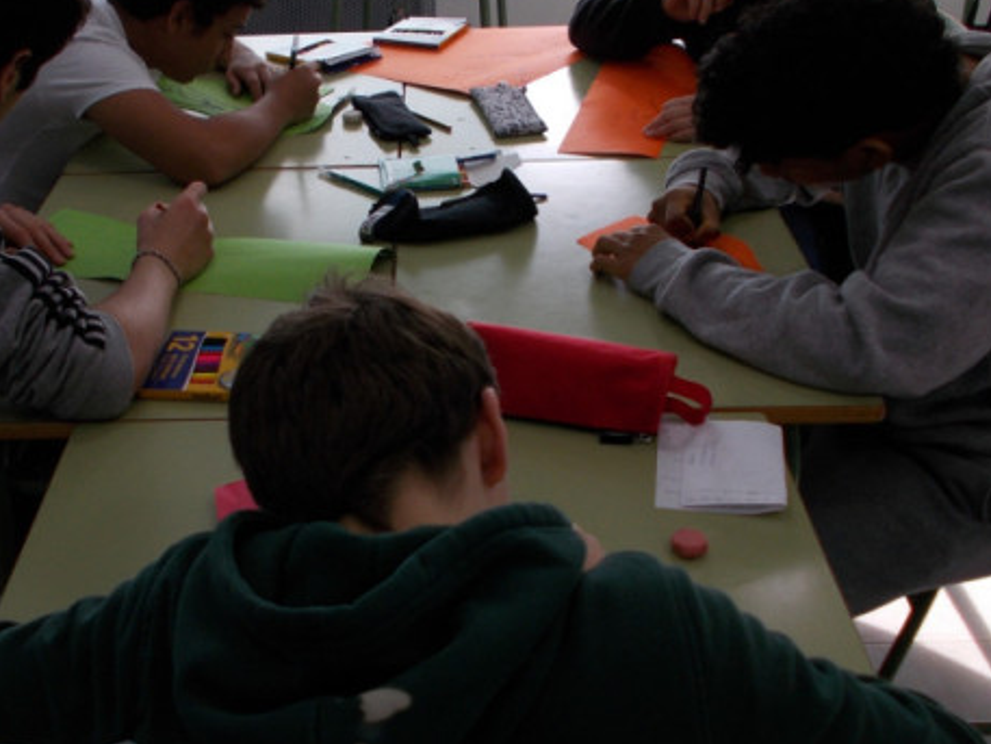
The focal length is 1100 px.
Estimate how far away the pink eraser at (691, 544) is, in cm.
112.2
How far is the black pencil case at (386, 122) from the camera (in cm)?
215.1
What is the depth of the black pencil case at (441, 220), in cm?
175.1
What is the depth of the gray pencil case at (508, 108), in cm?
217.2
